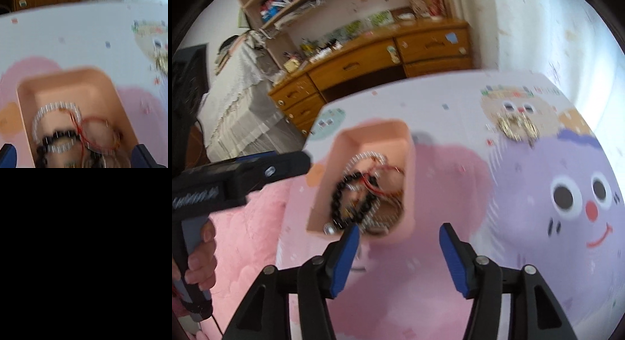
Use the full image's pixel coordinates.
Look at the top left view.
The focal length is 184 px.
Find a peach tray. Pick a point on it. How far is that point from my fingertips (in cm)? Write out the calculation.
Where the fingertips would meet: pixel (71, 147), depth ≈ 13.1 cm
Peach tray: pixel (93, 80), depth ≈ 27.5 cm
Ahead = object depth − fingertip depth = 27.5 − 13.1 = 14.4 cm
Right of the fingertips ≈ 3.3 cm
Down from the fingertips ≈ -6.3 cm
Total distance = √(ahead² + right² + down²) = √(14.4² + 3.3² + (-6.3)²) = 16.1 cm
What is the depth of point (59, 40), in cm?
33.5
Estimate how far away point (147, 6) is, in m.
0.451
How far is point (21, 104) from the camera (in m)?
0.223
